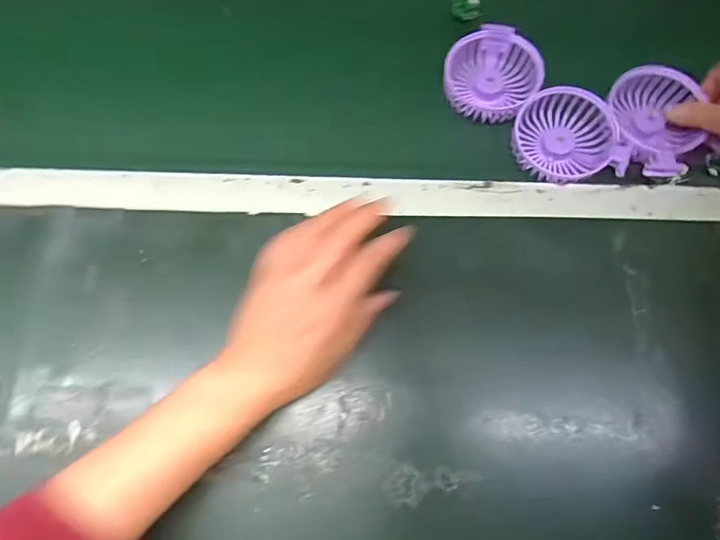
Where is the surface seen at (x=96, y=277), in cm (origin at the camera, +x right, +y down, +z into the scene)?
(-22.1, 0.6, 38.3)

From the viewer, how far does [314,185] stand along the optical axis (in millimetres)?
414

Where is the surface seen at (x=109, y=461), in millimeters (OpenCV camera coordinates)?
(-155, 119, 283)

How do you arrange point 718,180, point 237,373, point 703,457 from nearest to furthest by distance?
point 237,373 < point 703,457 < point 718,180

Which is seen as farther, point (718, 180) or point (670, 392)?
point (718, 180)

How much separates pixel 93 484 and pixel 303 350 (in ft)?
0.479

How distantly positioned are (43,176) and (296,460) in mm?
340

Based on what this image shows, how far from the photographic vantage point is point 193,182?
0.413 m

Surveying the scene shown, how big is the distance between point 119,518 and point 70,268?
21.1cm

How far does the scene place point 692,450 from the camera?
13.56 inches

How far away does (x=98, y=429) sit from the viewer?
35.4 cm

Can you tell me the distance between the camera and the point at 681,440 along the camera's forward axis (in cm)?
34.6

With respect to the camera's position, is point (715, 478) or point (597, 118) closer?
point (715, 478)

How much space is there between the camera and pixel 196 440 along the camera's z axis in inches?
11.93

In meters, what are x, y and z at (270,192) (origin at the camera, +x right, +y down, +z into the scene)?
(-0.080, -0.070, 0.409)

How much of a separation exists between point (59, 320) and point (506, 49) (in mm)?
480

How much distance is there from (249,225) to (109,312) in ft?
0.441

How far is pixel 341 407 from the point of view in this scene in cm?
35.6

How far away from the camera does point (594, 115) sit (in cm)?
42.6

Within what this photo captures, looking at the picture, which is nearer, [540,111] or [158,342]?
[158,342]

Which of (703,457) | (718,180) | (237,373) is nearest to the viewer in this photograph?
(237,373)

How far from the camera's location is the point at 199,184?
0.412m
